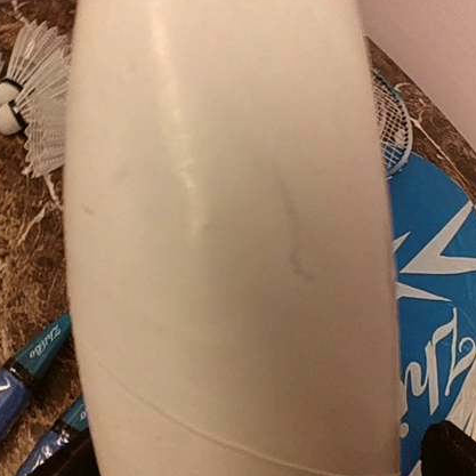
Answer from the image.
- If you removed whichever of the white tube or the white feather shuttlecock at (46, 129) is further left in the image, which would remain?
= the white tube
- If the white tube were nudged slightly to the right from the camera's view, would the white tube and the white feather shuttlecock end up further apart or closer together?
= further apart
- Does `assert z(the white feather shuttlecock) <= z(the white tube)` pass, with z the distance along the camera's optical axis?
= no
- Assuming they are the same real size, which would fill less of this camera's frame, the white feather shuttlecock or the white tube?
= the white feather shuttlecock
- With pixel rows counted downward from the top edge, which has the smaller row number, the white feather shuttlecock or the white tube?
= the white feather shuttlecock
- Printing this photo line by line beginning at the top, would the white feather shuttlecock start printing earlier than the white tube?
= yes
